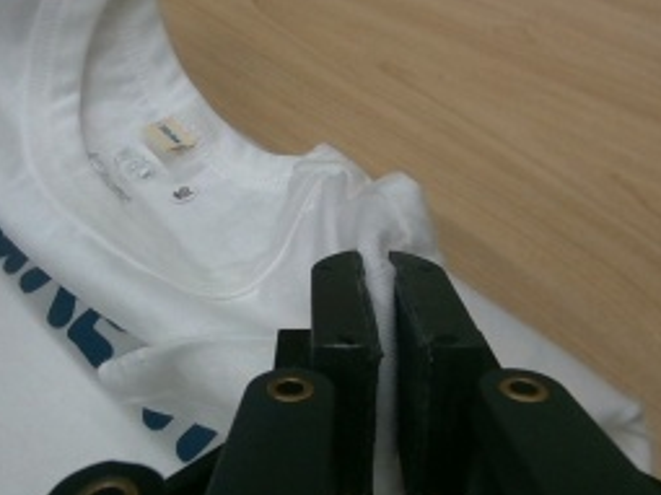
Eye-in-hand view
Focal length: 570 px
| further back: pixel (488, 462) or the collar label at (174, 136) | The collar label at (174, 136) |
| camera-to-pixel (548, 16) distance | 28.4 cm |
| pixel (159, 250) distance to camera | 16.4 cm |
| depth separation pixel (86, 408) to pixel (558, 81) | 7.1 cm |
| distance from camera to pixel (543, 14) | 28.5 cm |
